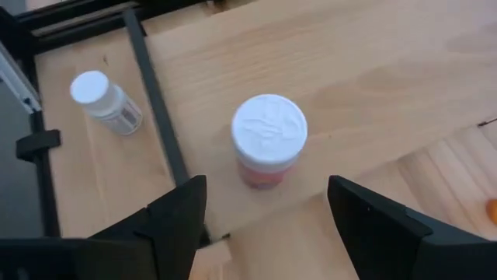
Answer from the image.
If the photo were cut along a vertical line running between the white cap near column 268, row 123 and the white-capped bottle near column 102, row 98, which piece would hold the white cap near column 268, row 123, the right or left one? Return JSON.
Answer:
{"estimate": "right"}
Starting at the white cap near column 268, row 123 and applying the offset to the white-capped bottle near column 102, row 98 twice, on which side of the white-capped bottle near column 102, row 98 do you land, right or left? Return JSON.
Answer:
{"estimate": "left"}
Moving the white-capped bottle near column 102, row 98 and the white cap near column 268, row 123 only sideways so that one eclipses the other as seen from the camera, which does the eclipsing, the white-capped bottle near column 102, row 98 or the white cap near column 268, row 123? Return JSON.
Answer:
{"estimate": "the white cap"}
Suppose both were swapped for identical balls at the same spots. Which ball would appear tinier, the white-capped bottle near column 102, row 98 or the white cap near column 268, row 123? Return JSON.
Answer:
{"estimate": "the white-capped bottle"}
